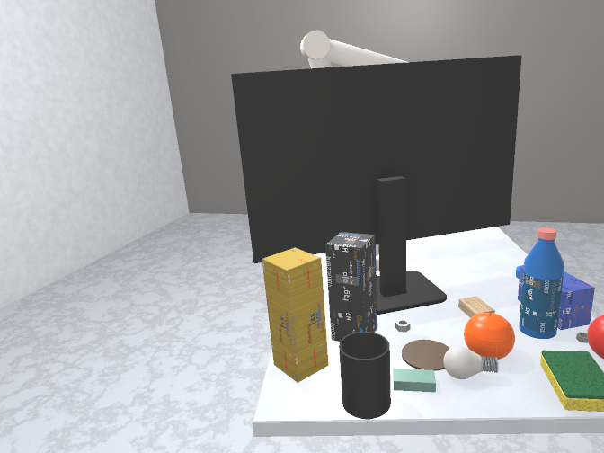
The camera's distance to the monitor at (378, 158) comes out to 935 mm.
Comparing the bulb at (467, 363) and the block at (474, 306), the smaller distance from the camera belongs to the bulb.
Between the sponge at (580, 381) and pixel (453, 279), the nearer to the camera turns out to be the sponge at (580, 381).
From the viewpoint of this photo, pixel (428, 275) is 1118 mm away.
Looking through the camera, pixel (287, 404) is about 711 mm away.
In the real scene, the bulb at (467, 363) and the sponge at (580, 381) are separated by 162 mm, point to point.
